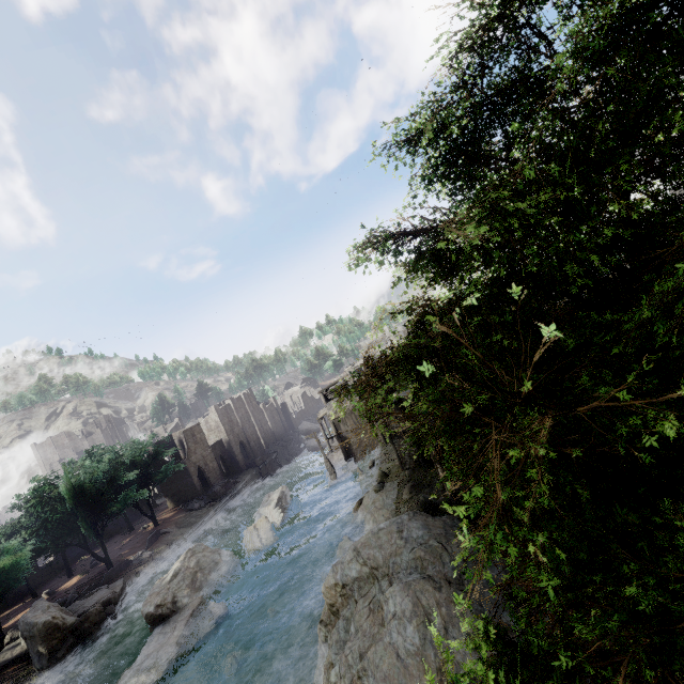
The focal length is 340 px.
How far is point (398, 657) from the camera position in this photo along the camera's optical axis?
1036 centimetres

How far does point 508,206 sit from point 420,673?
12.4 meters

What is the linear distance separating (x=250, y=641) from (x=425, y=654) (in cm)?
1406

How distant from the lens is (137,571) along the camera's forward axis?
34.4 meters

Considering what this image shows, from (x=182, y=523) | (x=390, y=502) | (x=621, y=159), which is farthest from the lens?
(x=182, y=523)

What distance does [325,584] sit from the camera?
619 inches

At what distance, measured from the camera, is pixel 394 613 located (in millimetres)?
11734

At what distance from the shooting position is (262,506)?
38.4 metres

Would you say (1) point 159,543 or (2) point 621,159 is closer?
(2) point 621,159

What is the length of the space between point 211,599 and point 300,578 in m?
7.52

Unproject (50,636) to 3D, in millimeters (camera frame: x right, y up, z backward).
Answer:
(-20131, -20353, -23641)

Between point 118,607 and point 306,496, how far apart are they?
18.6 meters

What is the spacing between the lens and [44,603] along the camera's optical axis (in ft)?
86.1

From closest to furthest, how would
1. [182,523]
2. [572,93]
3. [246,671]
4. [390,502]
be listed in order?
[572,93], [246,671], [390,502], [182,523]

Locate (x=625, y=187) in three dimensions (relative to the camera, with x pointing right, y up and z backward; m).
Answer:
(3.27, 1.78, -3.95)

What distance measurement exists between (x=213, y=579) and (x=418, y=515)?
1925cm

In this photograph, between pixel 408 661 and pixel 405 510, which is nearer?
pixel 408 661

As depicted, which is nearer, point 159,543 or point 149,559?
point 149,559

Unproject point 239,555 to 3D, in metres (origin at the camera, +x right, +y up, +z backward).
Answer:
(-9.03, -18.86, -30.25)

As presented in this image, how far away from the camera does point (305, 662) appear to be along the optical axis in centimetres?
1628

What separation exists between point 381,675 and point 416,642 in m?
1.36

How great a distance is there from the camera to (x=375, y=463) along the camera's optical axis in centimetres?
3681

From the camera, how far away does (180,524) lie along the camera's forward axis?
43.4 m
